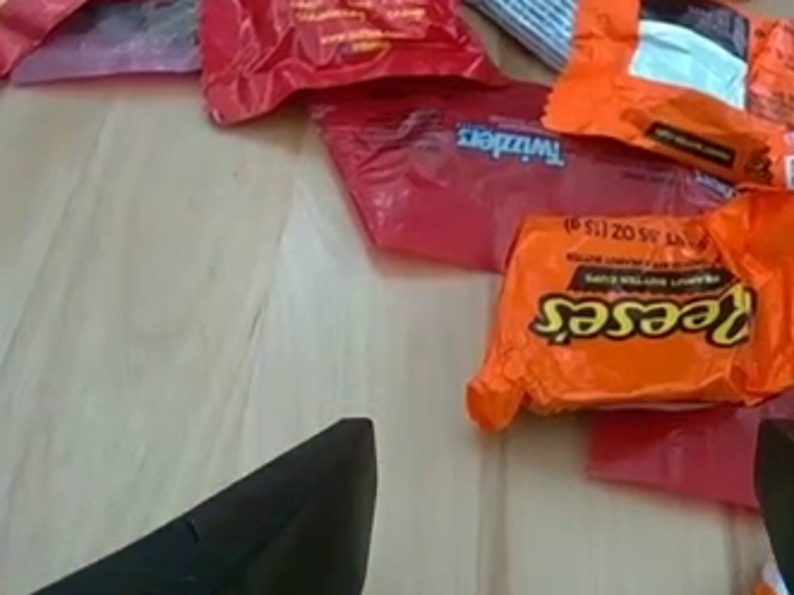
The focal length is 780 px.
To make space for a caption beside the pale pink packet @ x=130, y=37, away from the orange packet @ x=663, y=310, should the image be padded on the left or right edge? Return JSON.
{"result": "left"}
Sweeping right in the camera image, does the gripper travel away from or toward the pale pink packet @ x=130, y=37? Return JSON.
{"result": "away from"}
